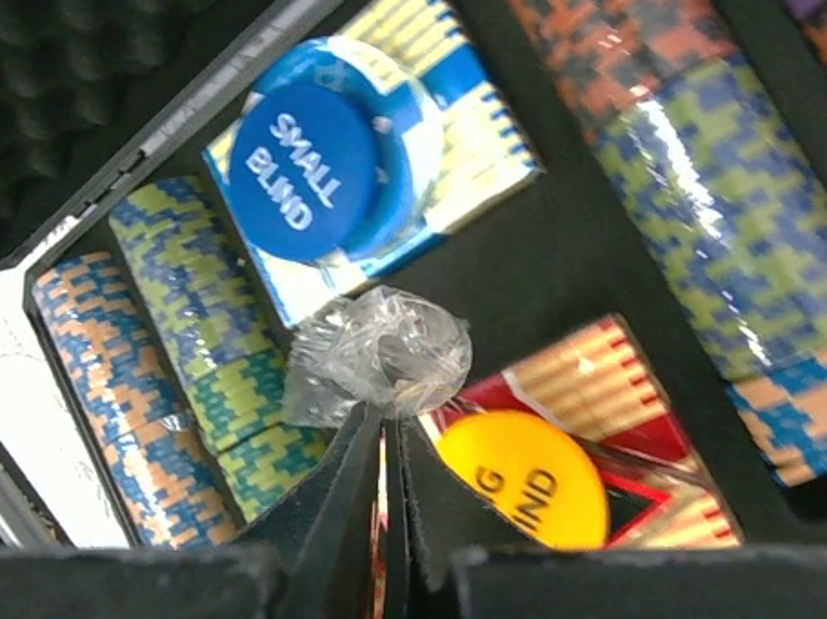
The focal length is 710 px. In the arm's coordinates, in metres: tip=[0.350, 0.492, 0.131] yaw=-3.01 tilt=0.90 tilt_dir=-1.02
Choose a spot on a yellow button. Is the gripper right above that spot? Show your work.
Yellow button: pixel (517, 460)
Where the gripper would land: (466, 386)
Offset right in the image ≈ 0.018 m
Offset up in the image ≈ -0.016 m
Image right, in the arm's axes = (cos(yaw), sin(yaw)) = (cos(-3.01), sin(-3.01)) = (-0.991, -0.131)
Image up, in the arm's axes = (-sin(yaw), cos(yaw)) = (0.131, -0.991)
Move = offset right × image right + offset up × image up = 0.018 × (-0.991, -0.131) + (-0.016) × (0.131, -0.991) = (-0.020, 0.013) m
Goal = tip + move = (0.350, 0.492) + (-0.020, 0.013) = (0.330, 0.505) m
Length of the move = √((-0.020)² + 0.013²) = 0.024 m
Lined up (within 0.02 m)? 0.024 ≥ 0.02, so no
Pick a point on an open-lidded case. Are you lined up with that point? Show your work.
Open-lidded case: pixel (28, 60)
Where the gripper would land: (466, 386)
Offset right in the image ≈ -0.132 m
Offset up in the image ≈ 0.097 m
Image right, in the arm's axes = (cos(yaw), sin(yaw)) = (cos(-3.01), sin(-3.01)) = (-0.991, -0.131)
Image up, in the arm's axes = (-sin(yaw), cos(yaw)) = (0.131, -0.991)
Move = offset right × image right + offset up × image up = -0.132 × (-0.991, -0.131) + 0.097 × (0.131, -0.991) = (0.144, -0.079) m
Goal = tip + move = (0.350, 0.492) + (0.144, -0.079) = (0.494, 0.413) m
Length of the move = √(0.144² + (-0.079)²) = 0.164 m
Lined up (within 0.02 m)? 0.164 ≥ 0.02, so no
